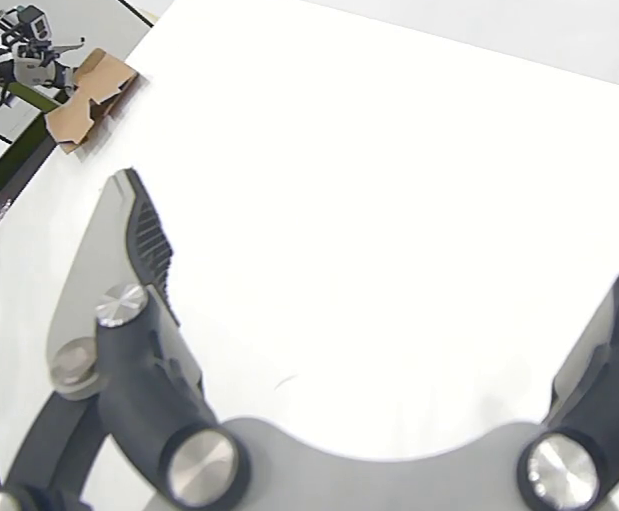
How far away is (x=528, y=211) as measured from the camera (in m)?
0.294

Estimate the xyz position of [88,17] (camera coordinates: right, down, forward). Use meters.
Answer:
(-0.757, -0.795, 1.629)

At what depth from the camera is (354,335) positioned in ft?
1.166

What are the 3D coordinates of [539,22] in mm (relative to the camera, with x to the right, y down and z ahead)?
(567, -574, 1038)

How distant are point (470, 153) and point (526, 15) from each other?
3.295ft

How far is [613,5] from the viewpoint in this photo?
0.918 meters

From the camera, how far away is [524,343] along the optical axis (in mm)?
275

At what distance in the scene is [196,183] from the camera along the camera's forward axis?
54.8 cm

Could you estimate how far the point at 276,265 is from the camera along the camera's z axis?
1.410 feet

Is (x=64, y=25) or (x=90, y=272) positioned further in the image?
(x=64, y=25)

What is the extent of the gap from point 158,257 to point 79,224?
0.616 m

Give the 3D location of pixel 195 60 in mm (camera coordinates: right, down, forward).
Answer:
(-162, -268, 664)

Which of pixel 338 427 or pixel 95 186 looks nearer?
pixel 338 427

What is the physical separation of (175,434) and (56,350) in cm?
3.1

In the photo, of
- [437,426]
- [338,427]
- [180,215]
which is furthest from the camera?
[180,215]

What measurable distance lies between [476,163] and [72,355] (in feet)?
0.974

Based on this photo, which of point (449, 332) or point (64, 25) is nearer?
point (449, 332)

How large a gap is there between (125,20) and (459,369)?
179.0 centimetres

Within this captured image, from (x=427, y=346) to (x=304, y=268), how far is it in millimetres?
130

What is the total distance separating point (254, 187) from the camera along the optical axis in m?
0.484

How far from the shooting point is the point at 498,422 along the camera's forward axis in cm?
27.4

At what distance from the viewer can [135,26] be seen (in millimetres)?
1692

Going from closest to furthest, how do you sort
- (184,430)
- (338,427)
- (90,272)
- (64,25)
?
(184,430), (90,272), (338,427), (64,25)
